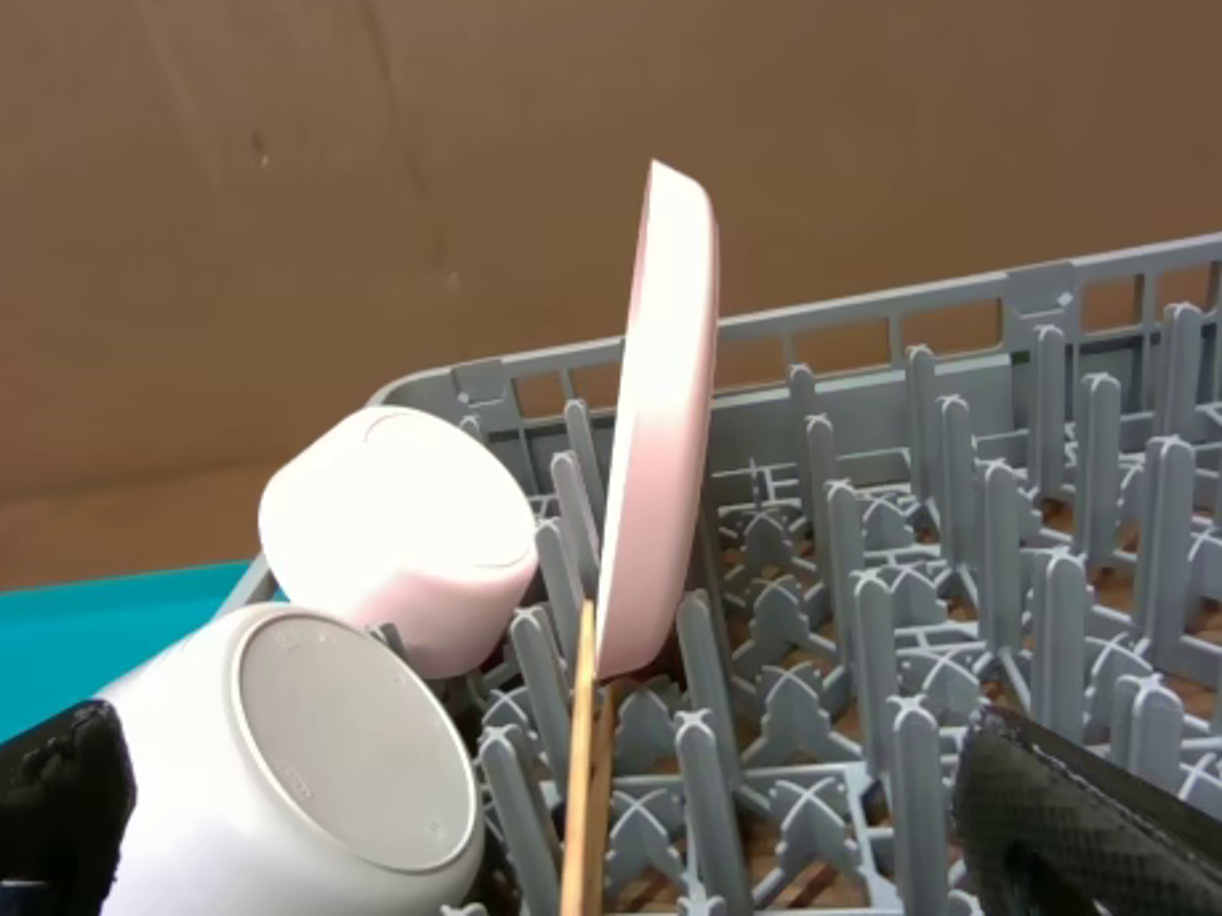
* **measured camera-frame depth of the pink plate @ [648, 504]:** 23.5 centimeters
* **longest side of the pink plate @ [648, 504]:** 14.9 centimeters
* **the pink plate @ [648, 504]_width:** 2.4 centimeters
